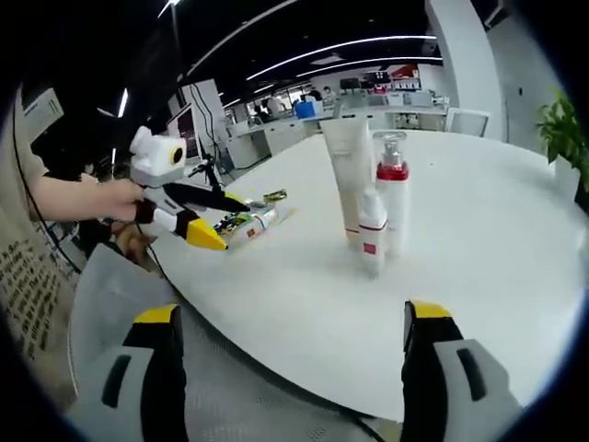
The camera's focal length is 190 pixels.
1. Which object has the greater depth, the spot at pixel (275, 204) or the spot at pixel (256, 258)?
the spot at pixel (275, 204)
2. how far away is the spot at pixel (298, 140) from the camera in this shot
approx. 272.6 centimetres
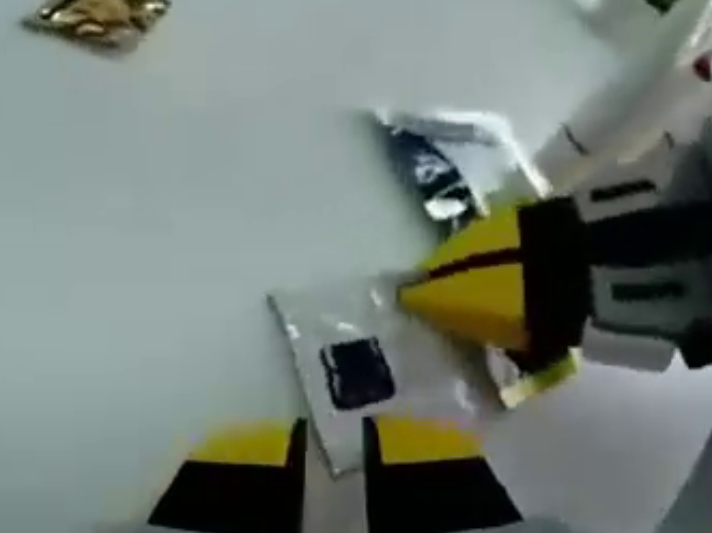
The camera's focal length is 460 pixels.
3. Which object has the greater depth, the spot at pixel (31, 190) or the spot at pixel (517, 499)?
the spot at pixel (517, 499)
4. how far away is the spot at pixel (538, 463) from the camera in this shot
approx. 16.5 centimetres
